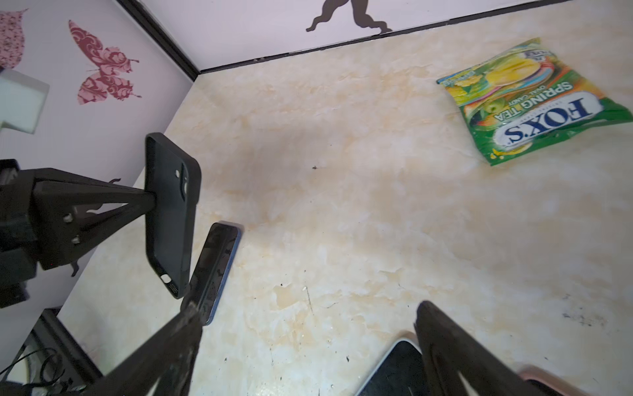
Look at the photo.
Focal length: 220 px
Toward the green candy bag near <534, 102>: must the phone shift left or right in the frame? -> right
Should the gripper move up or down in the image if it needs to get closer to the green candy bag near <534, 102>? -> up
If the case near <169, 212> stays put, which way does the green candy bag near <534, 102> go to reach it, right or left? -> left
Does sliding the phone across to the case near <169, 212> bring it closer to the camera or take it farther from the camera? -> closer
